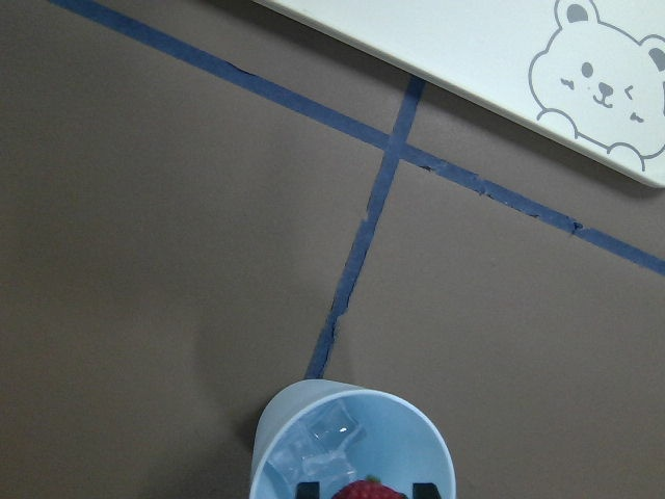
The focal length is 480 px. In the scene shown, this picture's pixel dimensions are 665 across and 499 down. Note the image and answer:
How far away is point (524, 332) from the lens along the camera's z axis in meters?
0.285

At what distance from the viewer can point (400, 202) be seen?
10.76 inches

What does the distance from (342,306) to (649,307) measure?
0.667 feet

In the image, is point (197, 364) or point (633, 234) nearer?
point (197, 364)

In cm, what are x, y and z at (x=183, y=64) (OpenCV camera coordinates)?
(-7.8, -9.7, 25.1)

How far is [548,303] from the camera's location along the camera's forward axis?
0.953ft

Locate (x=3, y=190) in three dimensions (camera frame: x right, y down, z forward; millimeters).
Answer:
(-155, -29, 227)

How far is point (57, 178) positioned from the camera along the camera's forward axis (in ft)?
0.764

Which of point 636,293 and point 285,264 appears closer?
point 285,264

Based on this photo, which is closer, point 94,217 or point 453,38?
point 94,217

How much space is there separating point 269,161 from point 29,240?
121mm

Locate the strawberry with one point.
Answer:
[362, 489]

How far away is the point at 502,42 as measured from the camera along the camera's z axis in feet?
0.974

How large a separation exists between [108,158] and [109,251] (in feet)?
0.151

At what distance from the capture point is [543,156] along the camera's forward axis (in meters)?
0.298

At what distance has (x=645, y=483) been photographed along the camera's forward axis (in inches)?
11.69

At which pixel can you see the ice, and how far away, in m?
(317, 442), 0.245 m

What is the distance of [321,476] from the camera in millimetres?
240
